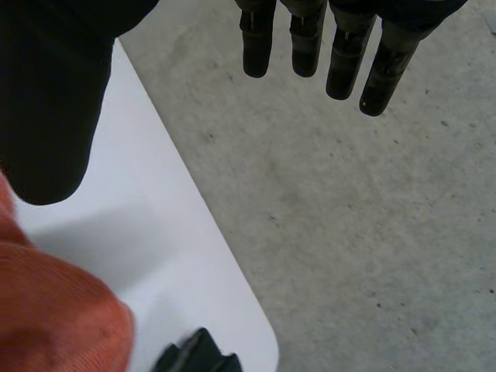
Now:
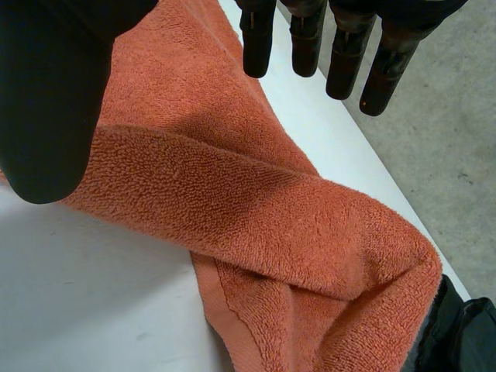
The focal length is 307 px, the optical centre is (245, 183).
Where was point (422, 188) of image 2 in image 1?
[239, 229]
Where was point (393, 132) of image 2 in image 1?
[215, 171]
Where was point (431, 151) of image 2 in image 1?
[246, 193]
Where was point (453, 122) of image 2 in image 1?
[264, 168]
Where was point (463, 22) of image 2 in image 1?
[272, 78]
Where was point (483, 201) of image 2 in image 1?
[286, 244]
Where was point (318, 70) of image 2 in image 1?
[148, 99]
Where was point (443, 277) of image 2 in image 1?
[204, 332]
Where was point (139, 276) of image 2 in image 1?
out of view
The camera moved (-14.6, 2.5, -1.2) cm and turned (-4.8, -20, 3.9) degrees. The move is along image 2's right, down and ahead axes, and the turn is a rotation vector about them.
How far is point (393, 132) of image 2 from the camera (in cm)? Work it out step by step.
Match in image 1: (215, 171)
Lens distortion: small
With the camera's turn undone = (215, 171) rotated by (4.8, 20, -3.9) degrees = (322, 143)
Disparity in x = 322 − 393 = -71 px
Pixels from centre = 322 − 245 = 77 px
Depth = (focal length × move right − pixels from centre × move ahead) / disparity = (307 × (-14.6) − 77 × (-1.2)) / (-71) = (-4482.2 − (-92.4)) / (-71) = -4389.8 / (-71) = 61.8 cm
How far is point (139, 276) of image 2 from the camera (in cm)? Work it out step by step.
Match in image 1: out of view, so can't triangulate
Depth ≈ 16.3 cm
